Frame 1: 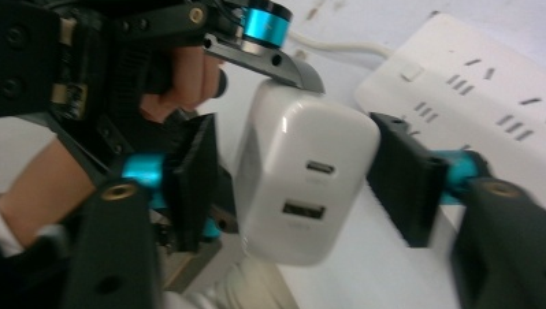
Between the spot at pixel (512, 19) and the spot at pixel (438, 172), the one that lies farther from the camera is the spot at pixel (512, 19).
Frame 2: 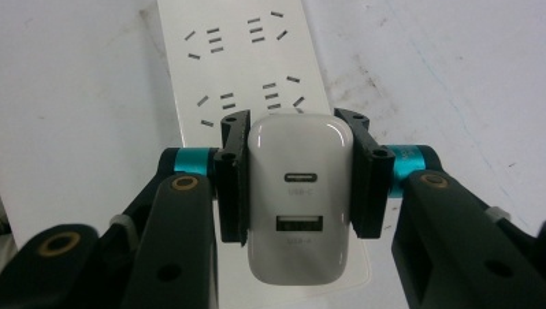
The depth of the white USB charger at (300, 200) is 0.098m.
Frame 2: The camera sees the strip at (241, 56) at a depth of 0.173m.
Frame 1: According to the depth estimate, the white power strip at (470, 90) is 0.181m from the camera.
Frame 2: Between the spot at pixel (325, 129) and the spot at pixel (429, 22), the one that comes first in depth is the spot at pixel (325, 129).
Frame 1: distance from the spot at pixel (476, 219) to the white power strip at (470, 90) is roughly 0.145m
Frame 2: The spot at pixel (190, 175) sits 0.080m from the camera.
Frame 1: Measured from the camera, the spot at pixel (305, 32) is 0.379m away.
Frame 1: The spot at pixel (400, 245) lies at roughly 0.208m from the camera.
